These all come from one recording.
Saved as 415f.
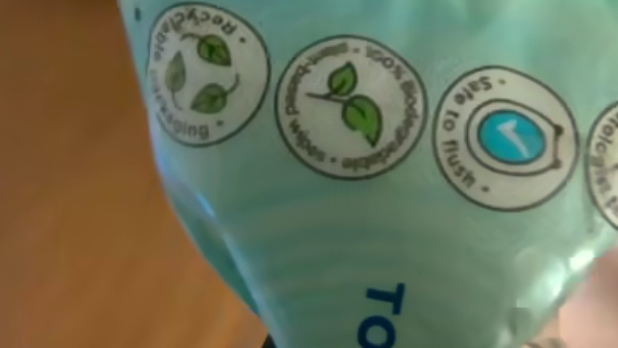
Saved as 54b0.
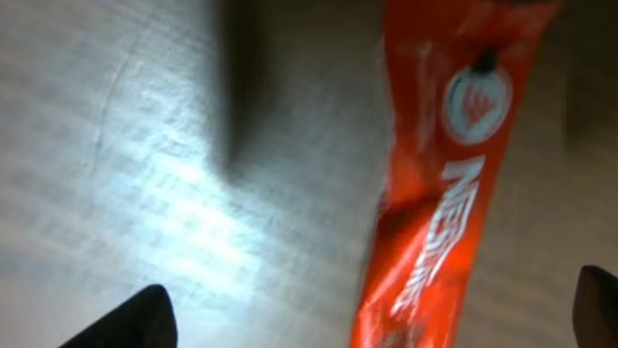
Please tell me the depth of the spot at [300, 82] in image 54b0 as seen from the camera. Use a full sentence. The depth of the spot at [300, 82] in image 54b0 is 110 millimetres.
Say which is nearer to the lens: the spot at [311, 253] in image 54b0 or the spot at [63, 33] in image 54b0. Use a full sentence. Between the spot at [311, 253] in image 54b0 and the spot at [63, 33] in image 54b0, the one that comes first in depth is the spot at [63, 33] in image 54b0.
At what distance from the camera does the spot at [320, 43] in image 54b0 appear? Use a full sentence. The depth of the spot at [320, 43] in image 54b0 is 107 millimetres.
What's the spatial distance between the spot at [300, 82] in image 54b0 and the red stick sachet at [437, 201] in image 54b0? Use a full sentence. The Euclidean distance from the spot at [300, 82] in image 54b0 to the red stick sachet at [437, 201] in image 54b0 measures 39 millimetres.
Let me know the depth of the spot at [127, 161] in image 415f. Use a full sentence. The spot at [127, 161] in image 415f sits 268 millimetres from the camera.
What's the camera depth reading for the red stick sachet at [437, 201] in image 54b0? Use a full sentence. The estimated depth of the red stick sachet at [437, 201] in image 54b0 from the camera is 106 millimetres.
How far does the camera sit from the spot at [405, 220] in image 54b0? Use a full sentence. Relative to the camera, the spot at [405, 220] in image 54b0 sits at a depth of 111 millimetres.
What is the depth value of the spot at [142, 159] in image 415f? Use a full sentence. The distance between the lens and the spot at [142, 159] in image 415f is 268 millimetres.
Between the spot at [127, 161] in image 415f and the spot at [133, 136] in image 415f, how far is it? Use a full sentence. The Euclidean distance from the spot at [133, 136] in image 415f to the spot at [127, 161] in image 415f measures 14 millimetres.
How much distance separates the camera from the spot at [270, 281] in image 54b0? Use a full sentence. The estimated depth of the spot at [270, 281] in image 54b0 from the camera is 134 millimetres.
